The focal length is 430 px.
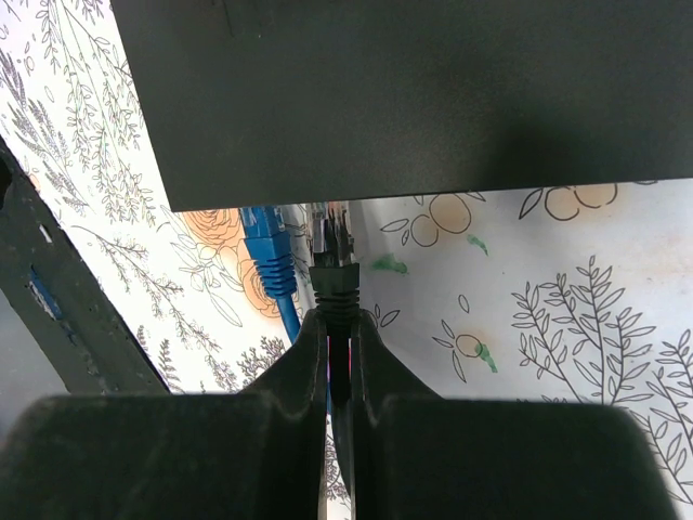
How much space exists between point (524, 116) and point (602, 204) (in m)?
0.04

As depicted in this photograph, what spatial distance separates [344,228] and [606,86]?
0.07 meters

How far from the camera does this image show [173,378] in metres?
0.23

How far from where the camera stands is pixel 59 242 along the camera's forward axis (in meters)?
0.25

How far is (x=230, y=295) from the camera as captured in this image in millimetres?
185

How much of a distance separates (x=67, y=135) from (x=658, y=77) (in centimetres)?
23.3

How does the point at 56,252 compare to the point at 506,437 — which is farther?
the point at 56,252

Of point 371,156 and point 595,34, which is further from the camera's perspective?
point 371,156

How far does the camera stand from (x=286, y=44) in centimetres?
10.1

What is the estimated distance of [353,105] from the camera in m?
0.10

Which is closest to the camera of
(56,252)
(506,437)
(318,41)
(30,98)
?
(506,437)

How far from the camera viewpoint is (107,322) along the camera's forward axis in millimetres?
257

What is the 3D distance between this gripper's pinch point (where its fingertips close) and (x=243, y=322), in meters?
0.06

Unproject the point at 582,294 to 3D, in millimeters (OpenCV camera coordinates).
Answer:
(62, 8, 111)

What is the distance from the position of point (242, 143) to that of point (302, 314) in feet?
0.24

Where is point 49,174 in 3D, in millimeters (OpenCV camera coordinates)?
(-160, -48, 226)

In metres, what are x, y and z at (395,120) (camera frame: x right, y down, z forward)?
(0.011, -0.032, 0.094)

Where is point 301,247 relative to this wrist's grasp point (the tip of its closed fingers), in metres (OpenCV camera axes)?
(-0.015, -0.025, 0.005)

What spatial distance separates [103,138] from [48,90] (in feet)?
0.14

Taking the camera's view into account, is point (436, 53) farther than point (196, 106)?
No

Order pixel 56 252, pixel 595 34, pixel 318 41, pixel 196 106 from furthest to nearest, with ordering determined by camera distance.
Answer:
1. pixel 56 252
2. pixel 196 106
3. pixel 318 41
4. pixel 595 34

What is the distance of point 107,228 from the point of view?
8.46 inches

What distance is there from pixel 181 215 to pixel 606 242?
0.515 ft

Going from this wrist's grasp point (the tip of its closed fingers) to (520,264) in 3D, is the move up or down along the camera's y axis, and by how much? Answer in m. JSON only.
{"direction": "up", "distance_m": 0.019}

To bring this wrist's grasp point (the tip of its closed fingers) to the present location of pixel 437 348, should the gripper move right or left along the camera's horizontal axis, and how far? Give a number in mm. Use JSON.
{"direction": "right", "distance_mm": 31}

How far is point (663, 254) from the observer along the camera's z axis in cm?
9.9

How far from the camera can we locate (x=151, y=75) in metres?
0.13
